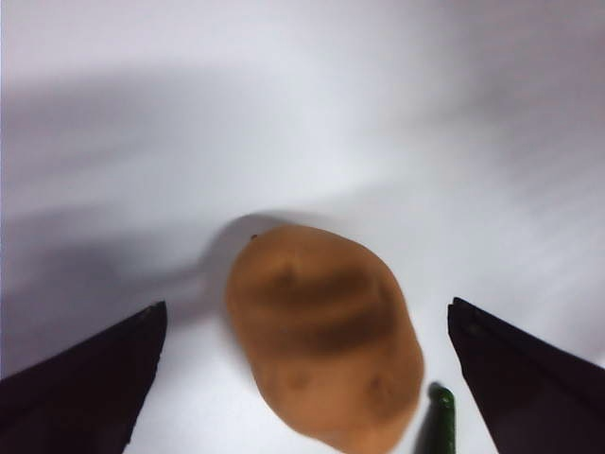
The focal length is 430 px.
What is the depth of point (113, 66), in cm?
20.0
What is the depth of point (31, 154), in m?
0.183
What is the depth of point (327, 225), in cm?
22.3
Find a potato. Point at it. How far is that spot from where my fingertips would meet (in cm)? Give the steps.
Where the fingertips would meet: at (309, 314), depth ≈ 13.3 cm
Potato: at (322, 325), depth ≈ 14.8 cm
Ahead = object depth - fingertip depth = 14.8 - 13.3 = 1.5 cm
Right of the fingertips ≈ 0.5 cm
Down from the fingertips ≈ 0.7 cm
Total distance = sqrt(ahead^2 + right^2 + down^2) = sqrt(1.5^2 + 0.5^2 + 0.7^2) = 1.7 cm
